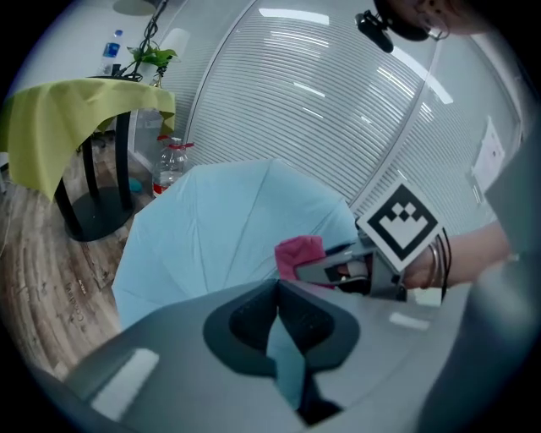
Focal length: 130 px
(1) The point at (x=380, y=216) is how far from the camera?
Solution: Seen from the camera, the point at (x=380, y=216) lies at a depth of 9.9 cm.
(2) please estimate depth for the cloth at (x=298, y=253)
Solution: The cloth at (x=298, y=253) lies at roughly 19.0 cm from the camera.
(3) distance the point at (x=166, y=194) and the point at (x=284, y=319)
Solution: The actual distance between the point at (x=166, y=194) and the point at (x=284, y=319) is close to 40.0 cm.
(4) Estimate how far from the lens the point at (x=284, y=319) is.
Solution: The distance from the camera to the point at (x=284, y=319) is 9.0 cm.
